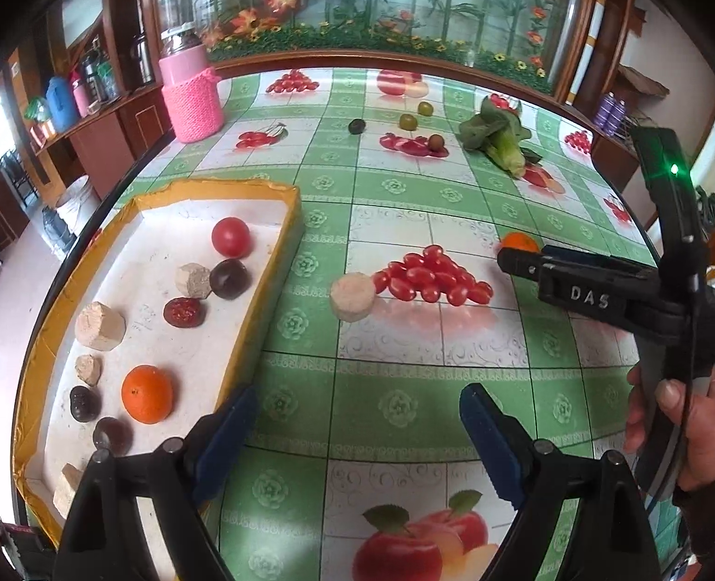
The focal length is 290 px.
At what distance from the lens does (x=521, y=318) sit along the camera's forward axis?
191 millimetres

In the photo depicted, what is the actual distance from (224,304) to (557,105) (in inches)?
57.73

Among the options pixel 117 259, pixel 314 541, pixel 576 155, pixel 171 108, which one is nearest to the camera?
pixel 314 541

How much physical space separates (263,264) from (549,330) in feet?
0.74

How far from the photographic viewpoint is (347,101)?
1.293 feet

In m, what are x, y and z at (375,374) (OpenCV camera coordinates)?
(0.011, 0.050, 0.164)

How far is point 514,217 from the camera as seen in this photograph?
25.7cm

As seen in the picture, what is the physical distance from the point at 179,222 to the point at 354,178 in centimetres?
17.4

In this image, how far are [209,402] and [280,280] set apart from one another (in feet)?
0.29

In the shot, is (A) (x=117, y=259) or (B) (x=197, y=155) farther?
(B) (x=197, y=155)

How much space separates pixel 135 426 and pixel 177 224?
0.585 ft

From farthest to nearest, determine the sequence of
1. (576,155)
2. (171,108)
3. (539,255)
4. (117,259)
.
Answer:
1. (576,155)
2. (171,108)
3. (117,259)
4. (539,255)

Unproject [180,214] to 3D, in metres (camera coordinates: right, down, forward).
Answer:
(-0.163, -0.073, 0.221)

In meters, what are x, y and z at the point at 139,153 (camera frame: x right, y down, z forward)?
(-1.036, -0.676, 0.949)

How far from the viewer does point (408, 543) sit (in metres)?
0.11

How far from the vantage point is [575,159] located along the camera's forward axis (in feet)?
1.29

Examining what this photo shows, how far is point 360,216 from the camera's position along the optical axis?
236 millimetres

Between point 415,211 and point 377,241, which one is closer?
point 377,241

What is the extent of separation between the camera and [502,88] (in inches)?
33.46

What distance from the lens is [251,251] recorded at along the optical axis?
0.680ft

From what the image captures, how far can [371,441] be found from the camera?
0.14 meters

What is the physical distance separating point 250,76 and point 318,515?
613 millimetres

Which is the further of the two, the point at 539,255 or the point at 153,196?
the point at 153,196
